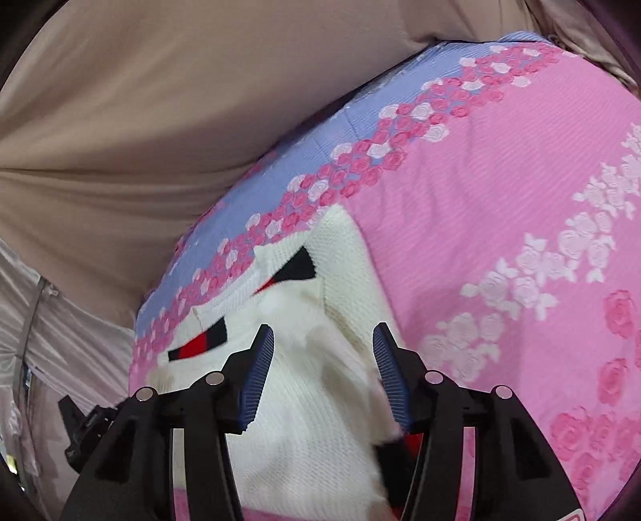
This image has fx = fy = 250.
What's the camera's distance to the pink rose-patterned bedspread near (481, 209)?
approx. 187 millimetres

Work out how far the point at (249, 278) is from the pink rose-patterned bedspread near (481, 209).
approx. 298 millimetres

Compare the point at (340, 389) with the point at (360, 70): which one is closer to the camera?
the point at (340, 389)

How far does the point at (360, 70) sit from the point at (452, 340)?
approx. 467 millimetres

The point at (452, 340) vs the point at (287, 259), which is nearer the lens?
the point at (452, 340)

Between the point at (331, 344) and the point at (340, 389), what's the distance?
approx. 37 millimetres

